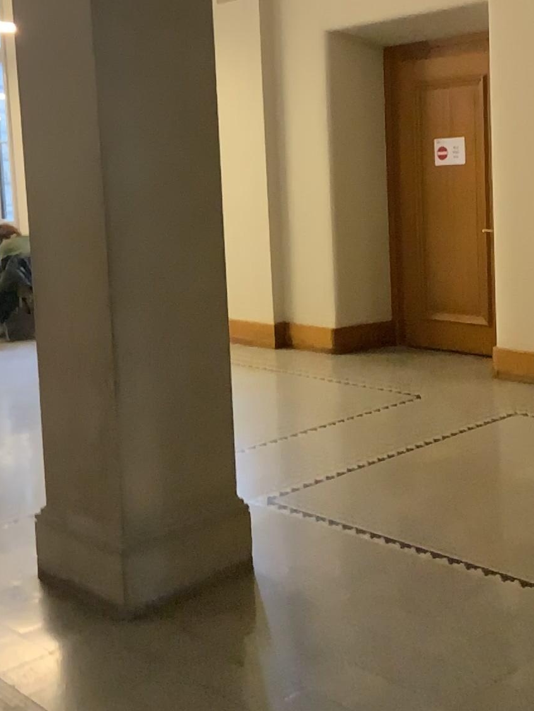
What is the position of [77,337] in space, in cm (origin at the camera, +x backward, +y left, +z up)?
(-369, 69, 7)

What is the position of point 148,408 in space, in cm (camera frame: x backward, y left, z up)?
(-371, 43, -19)

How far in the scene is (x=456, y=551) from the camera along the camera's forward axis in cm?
420

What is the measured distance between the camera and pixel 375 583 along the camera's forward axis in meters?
3.93

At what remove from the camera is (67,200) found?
3.56 metres

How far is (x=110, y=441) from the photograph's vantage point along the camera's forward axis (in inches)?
145

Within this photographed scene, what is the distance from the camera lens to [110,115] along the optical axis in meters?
3.48

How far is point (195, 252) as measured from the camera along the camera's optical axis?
3730 mm

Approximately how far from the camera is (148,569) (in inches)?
147

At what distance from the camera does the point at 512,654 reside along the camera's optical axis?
10.9 ft

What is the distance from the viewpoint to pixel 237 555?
13.2ft

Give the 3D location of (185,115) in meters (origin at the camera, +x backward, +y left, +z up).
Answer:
(-3.62, 0.30, 0.87)

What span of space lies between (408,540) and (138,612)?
1.22m
